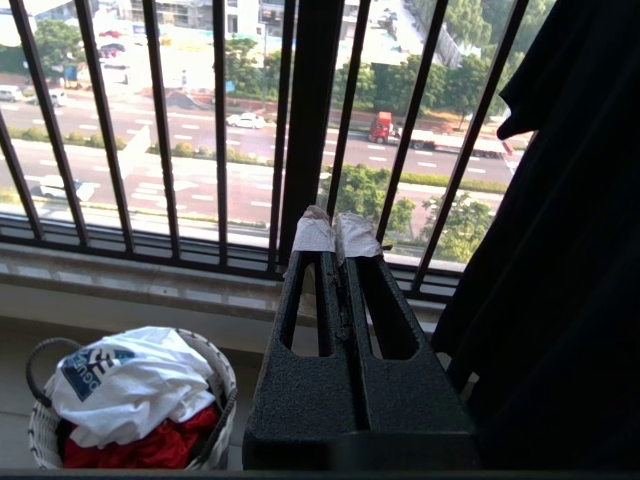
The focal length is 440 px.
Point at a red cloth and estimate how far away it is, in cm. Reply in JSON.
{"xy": [159, 451], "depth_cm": 75.3}
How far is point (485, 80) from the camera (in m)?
0.82
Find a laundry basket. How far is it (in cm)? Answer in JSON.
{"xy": [210, 461], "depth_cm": 79.6}
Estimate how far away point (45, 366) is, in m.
1.25
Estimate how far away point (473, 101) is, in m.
0.85
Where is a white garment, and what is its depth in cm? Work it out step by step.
Position in the image: (130, 382)
Endpoints: (111, 336), (149, 432)
Span in the image = √((149 − 111)² + (432 − 336)²) = 103 px
True span ≈ 19.6 cm
Distance from the camera = focal length × true span ÷ span in the image = 440 × 19.6 ÷ 103 = 83.7 cm
